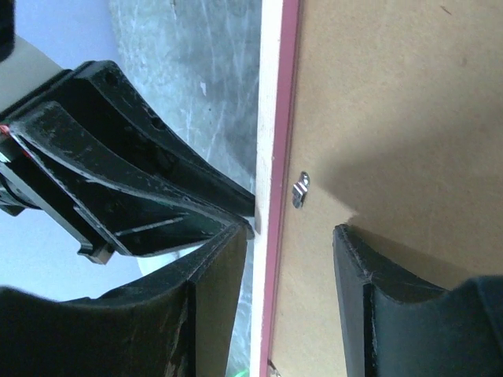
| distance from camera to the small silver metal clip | 6.8 inches |
